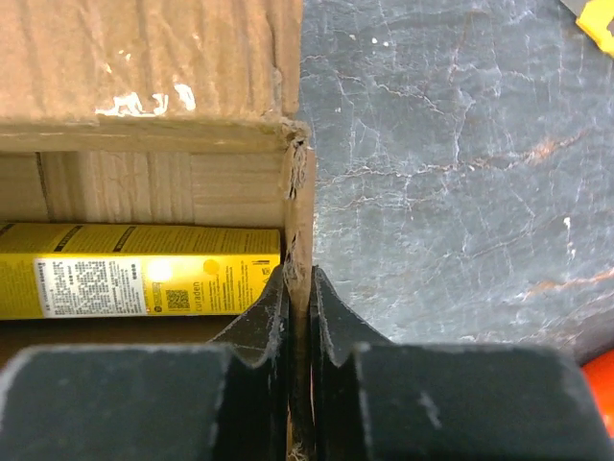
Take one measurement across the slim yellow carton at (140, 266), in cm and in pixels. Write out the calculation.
Physical size ≈ 4.9 cm
Edges: (140, 226), (140, 315)
Size in pixels = 315 - 226 = 89 px
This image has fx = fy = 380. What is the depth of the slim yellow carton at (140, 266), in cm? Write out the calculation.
Distance from the camera = focal length * physical size / size in pixels = 380 * 4.9 / 89 = 20.9 cm
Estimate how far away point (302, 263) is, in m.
0.107
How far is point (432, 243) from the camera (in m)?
0.256
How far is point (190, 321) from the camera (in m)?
0.210
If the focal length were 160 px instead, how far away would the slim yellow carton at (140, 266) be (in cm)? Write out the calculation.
Distance from the camera = focal length * physical size / size in pixels = 160 * 4.9 / 89 = 8.8 cm
